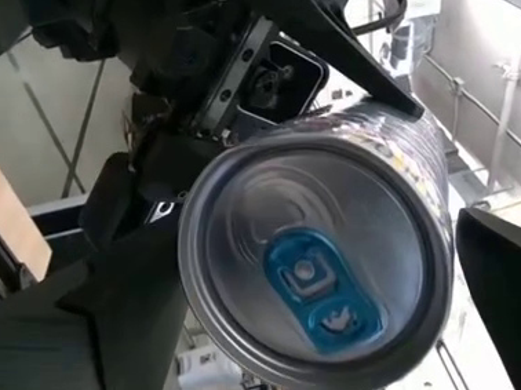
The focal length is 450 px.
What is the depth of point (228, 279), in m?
0.088
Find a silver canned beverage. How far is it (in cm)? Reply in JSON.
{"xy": [317, 251], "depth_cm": 8.2}
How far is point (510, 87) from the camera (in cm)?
244.9
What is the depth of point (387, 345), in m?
0.083
